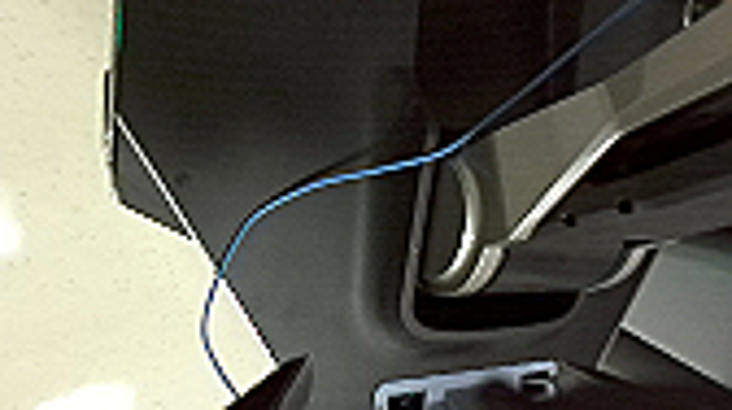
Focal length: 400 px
Point (590, 172) sits 21.7 centimeters from the camera.
Comparing point (673, 111) with point (520, 198), the nearer to the camera is point (673, 111).
The distance between the lens and point (180, 163) is 28.6 centimeters.
From point (180, 163) to point (272, 23) it is 12.6 centimeters.
The actual distance between point (673, 111) and point (520, 198) is close to 9.3 centimeters.
The picture puts point (272, 23) at a depth of 30.1 centimeters.
